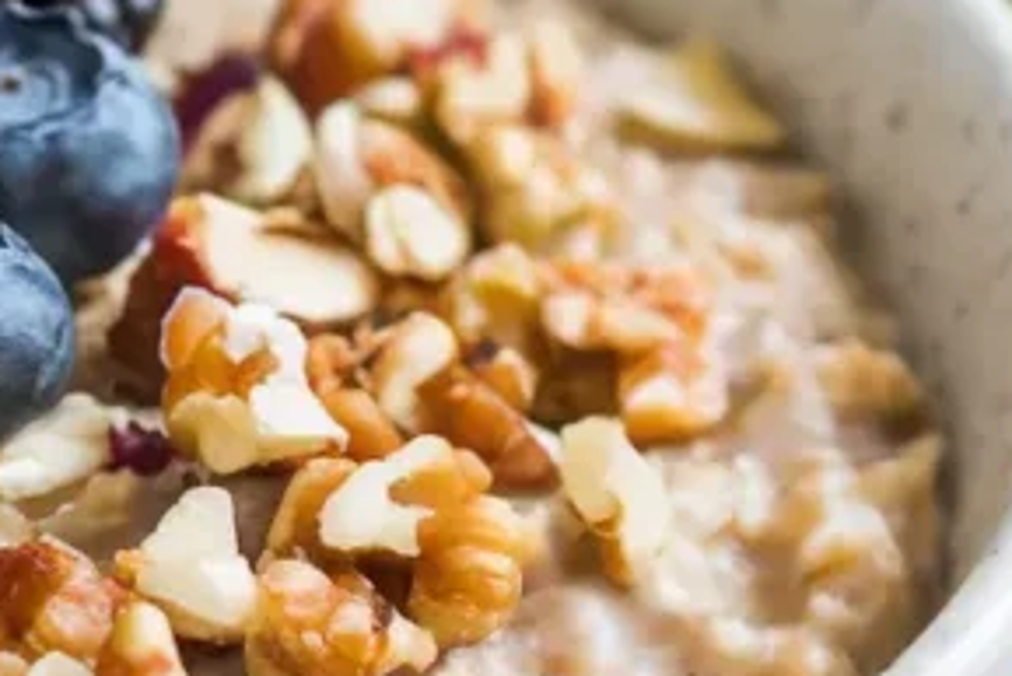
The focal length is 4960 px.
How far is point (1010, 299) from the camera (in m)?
0.309
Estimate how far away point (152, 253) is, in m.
0.309
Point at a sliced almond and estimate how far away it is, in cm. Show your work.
Location: (239, 274)
Opposite edges: (131, 288), (362, 257)
Span in pixels = sqrt((362 - 131)^2 + (288 - 257)^2) = 233 px
True span ≈ 1.5 cm
Distance from the camera = focal length * true span / span in pixels = 4960 * 1.5 / 233 = 31.9 cm
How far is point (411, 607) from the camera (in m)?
0.287
